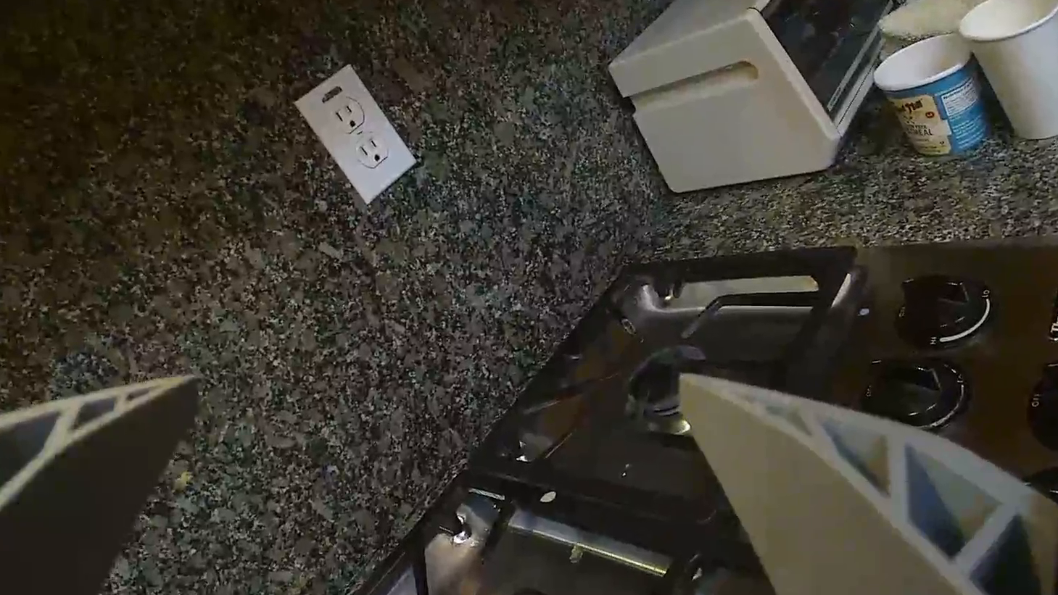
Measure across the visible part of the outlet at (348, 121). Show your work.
True size ≈ 11.1 cm
Opposite edges: (321, 83), (391, 182)
Size in the image = √((391 − 321)² + (182 − 83)²) = 121 px
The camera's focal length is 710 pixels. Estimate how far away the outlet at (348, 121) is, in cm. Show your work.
Distance = focal length × true size / size in the image = 710 × 11.1 / 121 = 65.1 cm
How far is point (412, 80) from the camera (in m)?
0.686
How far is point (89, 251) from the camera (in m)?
0.515
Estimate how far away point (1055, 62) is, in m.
0.487
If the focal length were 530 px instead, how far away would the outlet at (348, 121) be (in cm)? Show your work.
Distance = focal length × true size / size in the image = 530 × 11.1 / 121 = 48.6 cm
